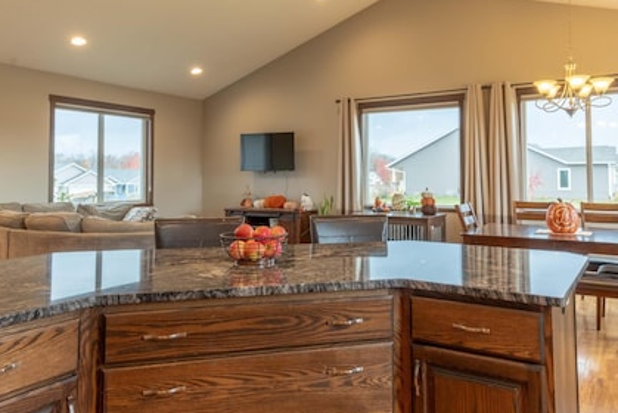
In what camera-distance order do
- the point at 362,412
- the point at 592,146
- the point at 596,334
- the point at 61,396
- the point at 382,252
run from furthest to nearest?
the point at 592,146, the point at 596,334, the point at 382,252, the point at 362,412, the point at 61,396

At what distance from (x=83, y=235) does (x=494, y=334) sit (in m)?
3.39

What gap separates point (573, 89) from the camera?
3.94 metres

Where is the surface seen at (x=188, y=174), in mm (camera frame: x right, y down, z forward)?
(-1977, -510, 8052)

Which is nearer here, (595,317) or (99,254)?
(99,254)

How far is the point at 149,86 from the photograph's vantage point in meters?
7.41

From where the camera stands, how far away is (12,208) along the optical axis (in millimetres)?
5898

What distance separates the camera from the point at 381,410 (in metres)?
1.47

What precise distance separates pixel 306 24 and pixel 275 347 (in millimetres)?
5919

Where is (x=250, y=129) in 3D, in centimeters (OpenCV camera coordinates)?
(-91, -122, 767)

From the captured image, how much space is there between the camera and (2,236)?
14.2 ft

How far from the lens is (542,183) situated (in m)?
5.44

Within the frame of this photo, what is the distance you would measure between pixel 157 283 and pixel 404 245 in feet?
4.07

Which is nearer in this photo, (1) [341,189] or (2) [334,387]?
(2) [334,387]

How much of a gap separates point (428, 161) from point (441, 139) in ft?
1.11

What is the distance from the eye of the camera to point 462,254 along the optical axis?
6.41 ft

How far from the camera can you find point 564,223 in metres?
3.53

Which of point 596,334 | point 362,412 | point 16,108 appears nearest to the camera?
point 362,412

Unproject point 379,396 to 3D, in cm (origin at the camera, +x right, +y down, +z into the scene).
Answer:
(23, 61, 147)

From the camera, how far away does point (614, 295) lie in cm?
311

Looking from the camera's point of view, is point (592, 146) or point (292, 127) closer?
point (592, 146)

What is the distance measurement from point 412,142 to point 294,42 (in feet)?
7.53

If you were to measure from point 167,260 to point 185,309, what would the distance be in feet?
1.92
